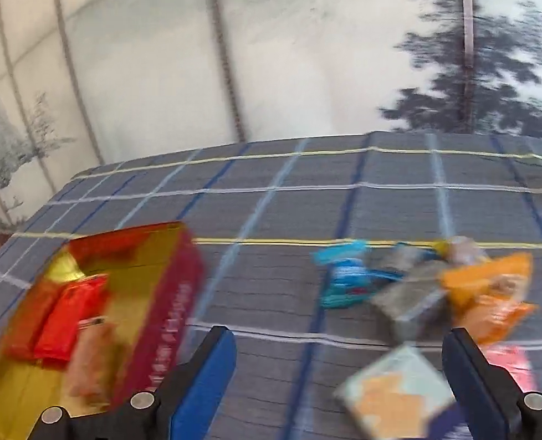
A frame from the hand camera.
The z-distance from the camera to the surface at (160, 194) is 50.2 centimeters.
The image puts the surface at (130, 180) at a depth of 59.6 centimeters.
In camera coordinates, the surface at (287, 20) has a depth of 59.7 centimeters.
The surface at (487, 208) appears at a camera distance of 30.1 centimeters.
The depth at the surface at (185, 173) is 54.8 centimeters.
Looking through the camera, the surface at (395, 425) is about 14.5 centimeters away.
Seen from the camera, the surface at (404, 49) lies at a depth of 55.2 centimeters.
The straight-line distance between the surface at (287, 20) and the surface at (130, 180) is 42.6 centimeters.
